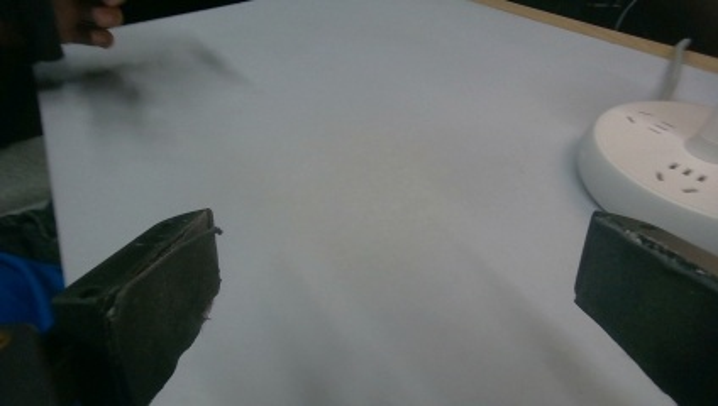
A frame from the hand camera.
Q: What is the distance between the surface at (110,49) and the surface at (143,158), measured point to point?
a. 9 inches b. 6 inches
A: a
Q: Let me check the distance from the surface at (412,252) to the surface at (659,320).
a. 11 inches b. 5 inches
A: b
Q: Does the camera see the surface at (659,320) at a greater distance than the surface at (143,158)?
a. Yes b. No
A: b
